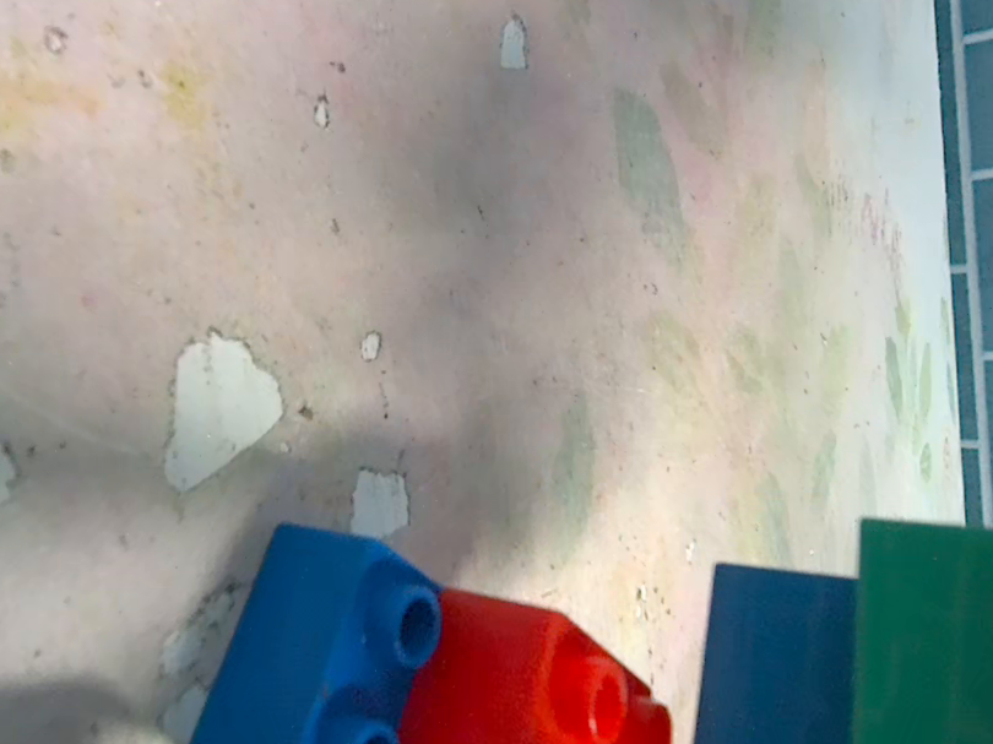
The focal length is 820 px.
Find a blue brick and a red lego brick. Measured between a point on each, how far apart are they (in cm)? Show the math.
Blue brick: at (334, 642), depth ≈ 10.1 cm
Red lego brick: at (530, 709), depth ≈ 9.9 cm
Difference across the image ≈ 2.5 cm
Depth difference = 10.1 − 9.9 = 0.2 cm
Total distance = √(difference across the image² + depth difference²) = √(2.5² + 0.2²) = 2.5 cm
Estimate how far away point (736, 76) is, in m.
0.253
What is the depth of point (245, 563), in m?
0.110
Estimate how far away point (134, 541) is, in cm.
9.8
